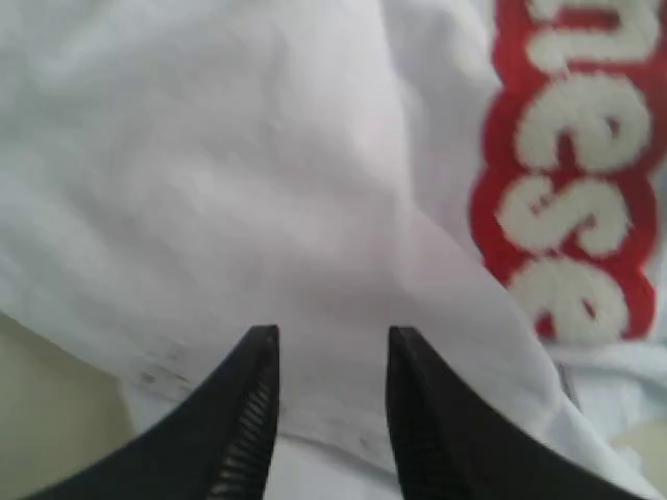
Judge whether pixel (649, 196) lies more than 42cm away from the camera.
no
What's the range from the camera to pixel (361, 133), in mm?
about 193mm
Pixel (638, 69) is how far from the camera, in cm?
about 19.1cm
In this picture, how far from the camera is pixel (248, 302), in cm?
about 20.4cm
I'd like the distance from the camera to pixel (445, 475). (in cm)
about 8.2cm
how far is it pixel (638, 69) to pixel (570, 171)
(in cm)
about 4.3cm
